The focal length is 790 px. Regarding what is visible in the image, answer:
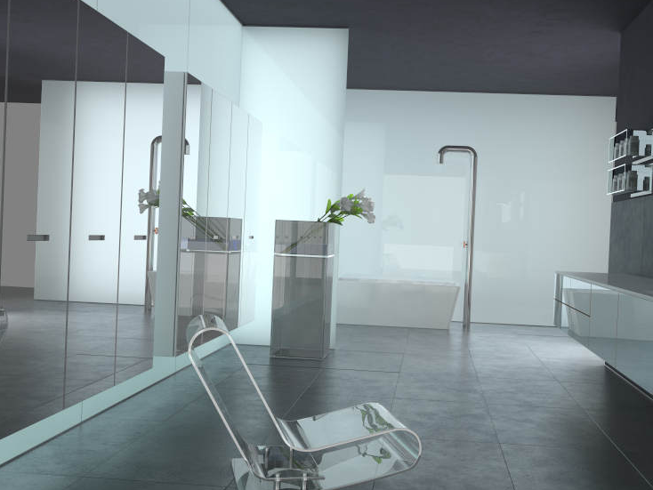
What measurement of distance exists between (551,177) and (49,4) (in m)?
10.0

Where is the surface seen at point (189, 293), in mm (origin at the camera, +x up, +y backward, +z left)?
(-398, -6484, 1108)

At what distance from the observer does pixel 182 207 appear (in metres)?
6.20

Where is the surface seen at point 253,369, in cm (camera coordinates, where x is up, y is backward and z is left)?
(-123, -782, 71)

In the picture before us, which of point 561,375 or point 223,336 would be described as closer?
point 561,375

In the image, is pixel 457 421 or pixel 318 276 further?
pixel 318 276

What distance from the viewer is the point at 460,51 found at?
33.1 ft

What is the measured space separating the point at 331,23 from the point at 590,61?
3622 mm

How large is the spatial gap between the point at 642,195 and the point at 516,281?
531cm

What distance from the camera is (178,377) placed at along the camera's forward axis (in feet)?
23.8

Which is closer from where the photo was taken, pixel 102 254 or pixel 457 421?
pixel 102 254

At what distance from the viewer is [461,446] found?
517 centimetres

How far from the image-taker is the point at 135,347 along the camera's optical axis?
5.34 m

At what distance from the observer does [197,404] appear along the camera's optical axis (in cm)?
620

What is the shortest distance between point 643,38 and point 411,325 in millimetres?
5528

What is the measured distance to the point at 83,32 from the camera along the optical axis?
172 inches

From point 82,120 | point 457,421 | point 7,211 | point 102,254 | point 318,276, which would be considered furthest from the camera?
point 318,276

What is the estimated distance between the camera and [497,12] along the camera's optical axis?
8.29m

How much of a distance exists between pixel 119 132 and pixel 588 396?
468 cm

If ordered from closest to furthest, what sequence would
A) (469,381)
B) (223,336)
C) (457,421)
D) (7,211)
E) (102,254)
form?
(7,211) → (102,254) → (457,421) → (469,381) → (223,336)

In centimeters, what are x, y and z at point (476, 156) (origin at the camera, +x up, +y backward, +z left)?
(136, -1208, -232)

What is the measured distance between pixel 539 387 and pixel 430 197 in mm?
5945

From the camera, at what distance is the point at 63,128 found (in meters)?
4.19
